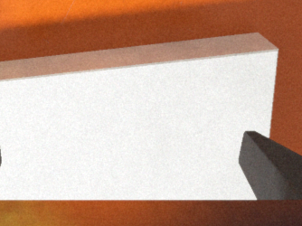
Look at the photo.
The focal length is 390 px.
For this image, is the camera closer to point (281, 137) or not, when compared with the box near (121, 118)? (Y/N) N
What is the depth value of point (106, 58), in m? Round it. 0.21 meters
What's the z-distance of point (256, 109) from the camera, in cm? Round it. 21 centimeters
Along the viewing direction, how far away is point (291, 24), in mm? 226 millimeters
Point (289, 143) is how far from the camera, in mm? 262 millimeters
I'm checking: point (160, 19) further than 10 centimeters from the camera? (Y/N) Y
